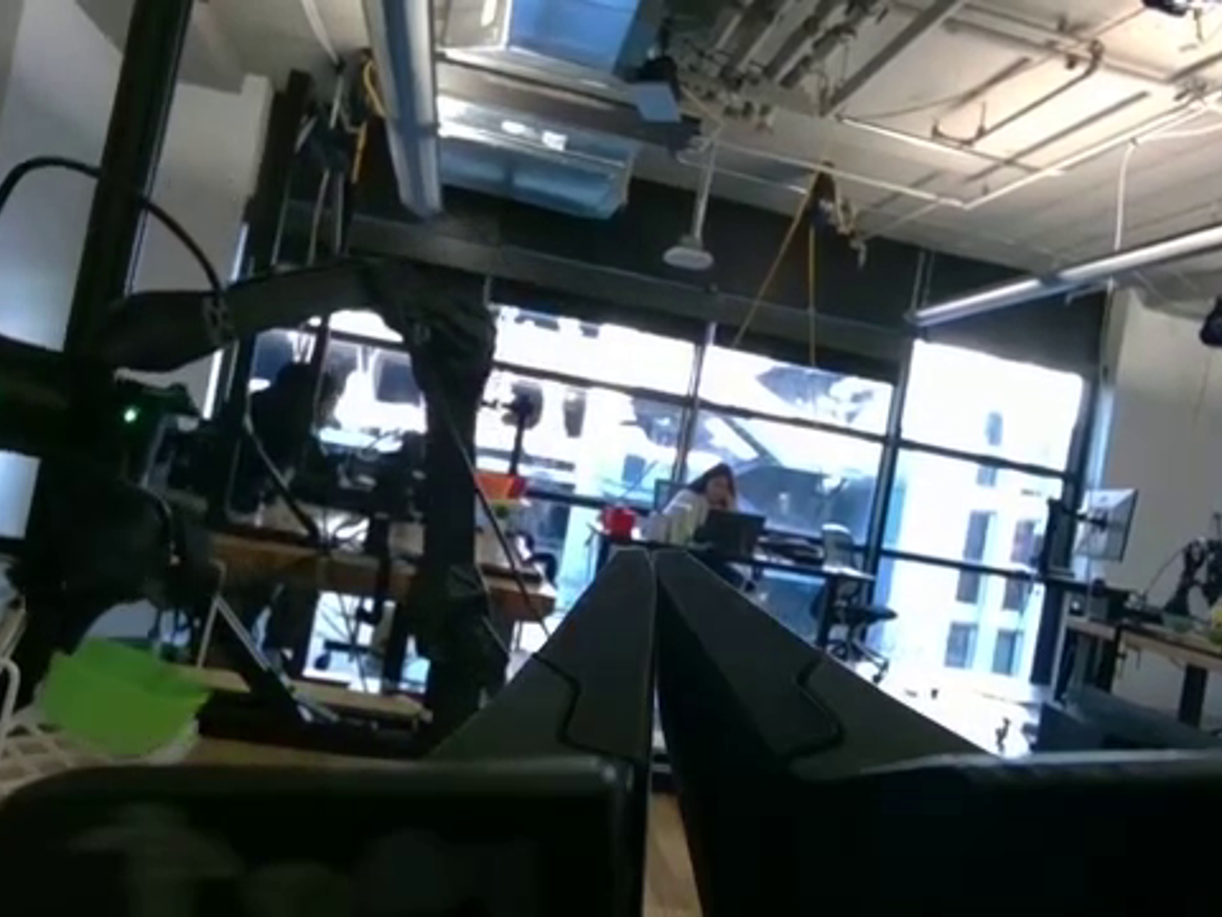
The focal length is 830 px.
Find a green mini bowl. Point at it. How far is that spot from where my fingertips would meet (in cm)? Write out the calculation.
Where the fingertips would meet: pixel (670, 596), depth ≈ 10.9 cm
Green mini bowl: pixel (118, 699), depth ≈ 61.4 cm
Ahead = object depth - fingertip depth = 61.4 - 10.9 = 50.5 cm
Right of the fingertips ≈ -36.1 cm
Down from the fingertips ≈ 16.3 cm
Distance = √(ahead² + right² + down²) = √(50.5² + (-36.1)² + 16.3²) = 64.2 cm
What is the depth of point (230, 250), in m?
3.797
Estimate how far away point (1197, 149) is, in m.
3.447
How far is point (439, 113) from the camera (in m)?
3.731
